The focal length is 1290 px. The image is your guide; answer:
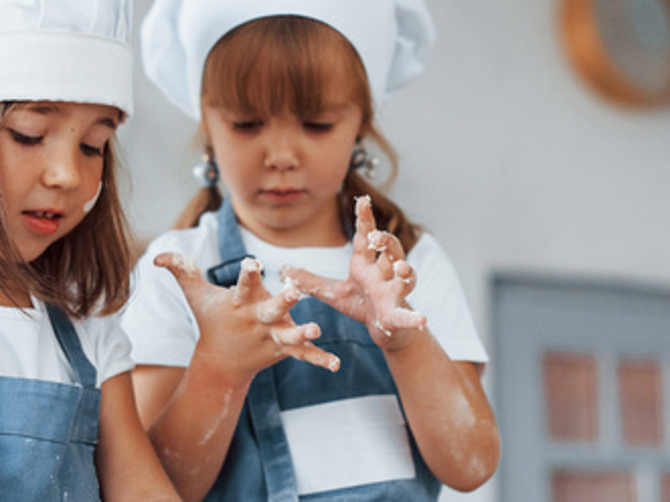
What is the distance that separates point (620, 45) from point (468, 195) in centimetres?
75

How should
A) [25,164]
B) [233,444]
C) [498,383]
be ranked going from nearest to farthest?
1. [25,164]
2. [233,444]
3. [498,383]

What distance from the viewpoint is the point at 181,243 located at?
128cm

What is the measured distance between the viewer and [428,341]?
1.12 metres

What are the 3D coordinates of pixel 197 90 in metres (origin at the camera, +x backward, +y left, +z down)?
(-1.30, 0.14, -0.16)

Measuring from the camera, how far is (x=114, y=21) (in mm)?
1041

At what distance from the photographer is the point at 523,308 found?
3.63 meters

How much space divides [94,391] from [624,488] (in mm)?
2883

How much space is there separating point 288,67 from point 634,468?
2741mm

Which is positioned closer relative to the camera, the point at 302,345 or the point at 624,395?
the point at 302,345

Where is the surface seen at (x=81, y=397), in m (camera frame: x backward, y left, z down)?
(-1.01, 0.20, 0.12)

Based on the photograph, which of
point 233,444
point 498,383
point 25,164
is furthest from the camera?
point 498,383

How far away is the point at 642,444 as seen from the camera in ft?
12.2

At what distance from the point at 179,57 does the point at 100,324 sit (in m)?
0.39

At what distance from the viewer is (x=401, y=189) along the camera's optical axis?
342 cm

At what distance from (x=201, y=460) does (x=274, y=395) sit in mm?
124

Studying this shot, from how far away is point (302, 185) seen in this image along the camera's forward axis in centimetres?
123

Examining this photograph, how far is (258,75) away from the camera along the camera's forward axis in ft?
3.97

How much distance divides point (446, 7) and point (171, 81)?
7.69ft

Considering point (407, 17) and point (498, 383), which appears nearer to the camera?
point (407, 17)

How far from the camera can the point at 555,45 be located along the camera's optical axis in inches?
150

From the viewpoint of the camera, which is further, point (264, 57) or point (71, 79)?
point (264, 57)

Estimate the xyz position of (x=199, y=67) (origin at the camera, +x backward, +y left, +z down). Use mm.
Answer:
(-1285, 135, -182)
